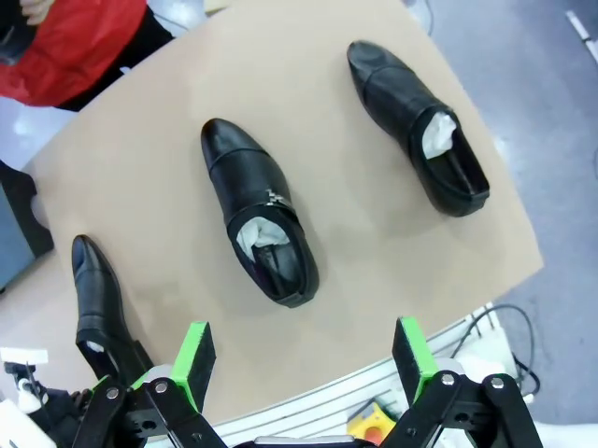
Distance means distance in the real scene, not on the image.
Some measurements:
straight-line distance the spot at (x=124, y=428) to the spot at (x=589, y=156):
73.4 inches
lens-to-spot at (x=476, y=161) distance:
14.1 inches
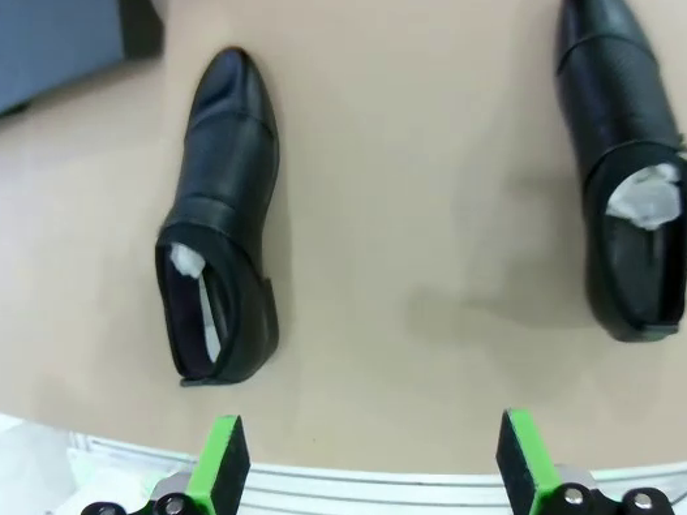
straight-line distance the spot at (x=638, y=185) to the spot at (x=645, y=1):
7.4 inches
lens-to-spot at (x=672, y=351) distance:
12.5 inches
